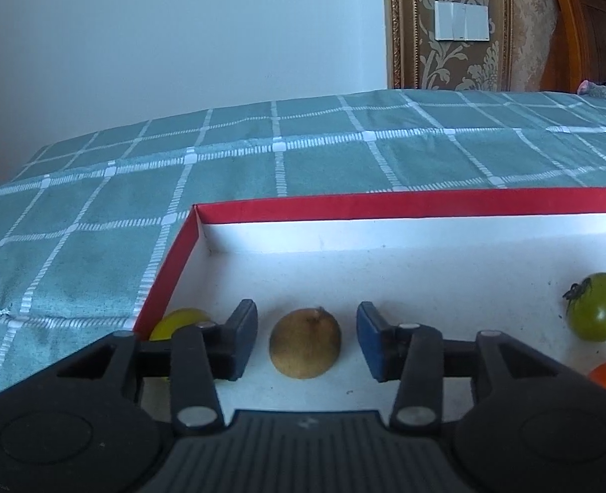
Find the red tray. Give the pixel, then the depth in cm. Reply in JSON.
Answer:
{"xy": [418, 204], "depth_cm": 20.8}

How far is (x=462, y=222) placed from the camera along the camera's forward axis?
20.9cm

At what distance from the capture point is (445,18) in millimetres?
655

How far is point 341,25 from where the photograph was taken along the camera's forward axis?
674mm

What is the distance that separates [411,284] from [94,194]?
0.29 meters

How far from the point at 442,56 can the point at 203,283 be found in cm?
76.0

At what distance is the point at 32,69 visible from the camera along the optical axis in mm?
502

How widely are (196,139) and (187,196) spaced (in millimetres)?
132

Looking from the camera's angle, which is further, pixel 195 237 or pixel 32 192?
pixel 32 192

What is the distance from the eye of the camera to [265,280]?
205 millimetres

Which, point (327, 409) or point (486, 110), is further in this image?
point (486, 110)

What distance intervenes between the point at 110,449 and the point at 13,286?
0.799 feet

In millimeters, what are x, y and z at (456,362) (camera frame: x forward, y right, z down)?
(91, 41, 32)

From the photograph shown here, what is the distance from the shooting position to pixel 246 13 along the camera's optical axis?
1.967ft

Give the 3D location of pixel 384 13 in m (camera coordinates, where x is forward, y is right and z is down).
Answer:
(0.618, 0.160, -0.453)

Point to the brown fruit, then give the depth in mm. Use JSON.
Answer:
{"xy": [306, 342], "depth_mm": 145}

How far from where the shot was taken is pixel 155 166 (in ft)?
1.16

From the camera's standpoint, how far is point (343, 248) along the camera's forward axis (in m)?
0.22

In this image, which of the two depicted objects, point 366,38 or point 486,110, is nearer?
point 486,110
